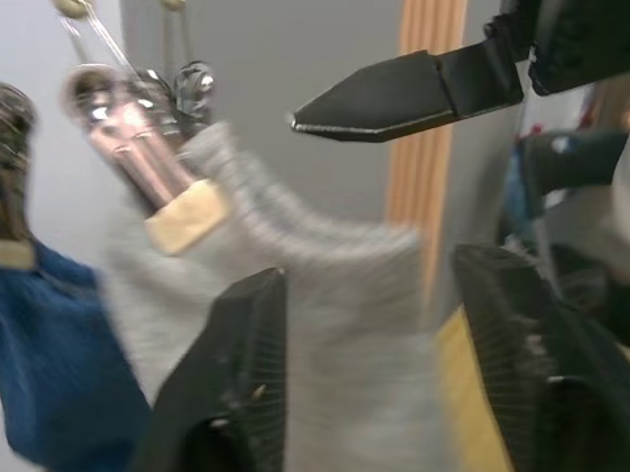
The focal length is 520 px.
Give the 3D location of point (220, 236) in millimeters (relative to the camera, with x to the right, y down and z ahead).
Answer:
(-23, 0, 129)

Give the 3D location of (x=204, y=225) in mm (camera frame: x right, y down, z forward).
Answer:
(-28, -3, 131)

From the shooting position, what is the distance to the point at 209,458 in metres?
0.066

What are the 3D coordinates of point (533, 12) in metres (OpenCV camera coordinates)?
(0.060, -0.061, 0.138)

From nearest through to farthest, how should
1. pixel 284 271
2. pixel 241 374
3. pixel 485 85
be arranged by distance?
pixel 241 374, pixel 284 271, pixel 485 85

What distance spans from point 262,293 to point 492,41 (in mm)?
115

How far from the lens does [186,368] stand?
0.246ft

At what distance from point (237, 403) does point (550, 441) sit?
0.041m

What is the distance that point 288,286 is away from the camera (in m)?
0.113

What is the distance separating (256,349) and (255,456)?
1.6 cm

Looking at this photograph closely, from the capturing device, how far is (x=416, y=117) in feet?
0.512

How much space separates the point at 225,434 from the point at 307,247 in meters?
0.053

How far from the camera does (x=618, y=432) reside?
5.9cm

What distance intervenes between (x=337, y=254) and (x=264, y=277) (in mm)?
20

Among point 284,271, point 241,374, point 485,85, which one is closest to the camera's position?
point 241,374

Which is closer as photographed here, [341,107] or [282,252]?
[282,252]

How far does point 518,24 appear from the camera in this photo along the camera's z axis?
0.142 m

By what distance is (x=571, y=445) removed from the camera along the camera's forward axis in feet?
0.211

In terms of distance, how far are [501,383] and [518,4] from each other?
110 millimetres

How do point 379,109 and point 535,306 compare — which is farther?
point 379,109

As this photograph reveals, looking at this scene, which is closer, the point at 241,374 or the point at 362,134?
the point at 241,374

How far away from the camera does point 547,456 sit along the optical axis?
0.214 ft

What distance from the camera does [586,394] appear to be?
0.062 m
